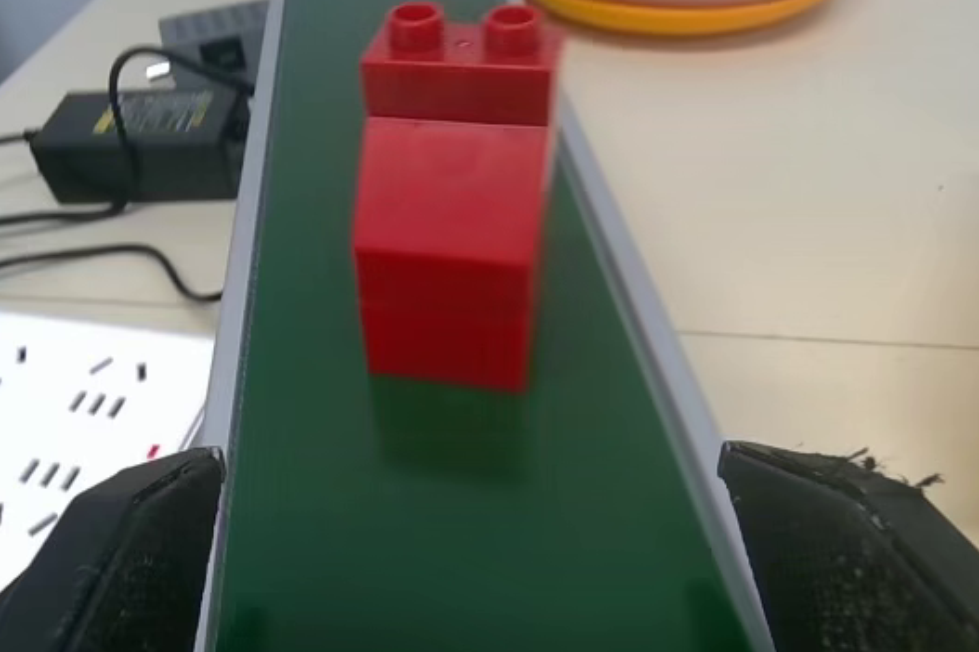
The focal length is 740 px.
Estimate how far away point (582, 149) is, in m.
0.210
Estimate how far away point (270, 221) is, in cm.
19.5
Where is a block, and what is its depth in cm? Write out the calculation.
Location: (433, 69)
Edge pixels: (457, 119), (462, 24)
Size in the image = sqrt((462 - 457)**2 + (119 - 24)**2) = 95 px
Real size ~ 1.8 cm
Distance = focal length * real size / size in the image = 740 * 1.8 / 95 = 14.0 cm
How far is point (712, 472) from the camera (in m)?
0.131
